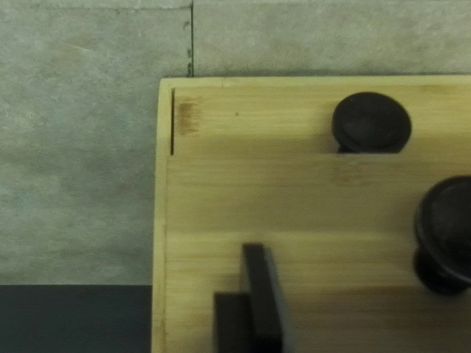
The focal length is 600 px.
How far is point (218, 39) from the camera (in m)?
0.26
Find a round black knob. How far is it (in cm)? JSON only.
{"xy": [370, 118], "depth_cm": 23.4}
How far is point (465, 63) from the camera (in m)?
0.27
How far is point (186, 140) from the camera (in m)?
0.26
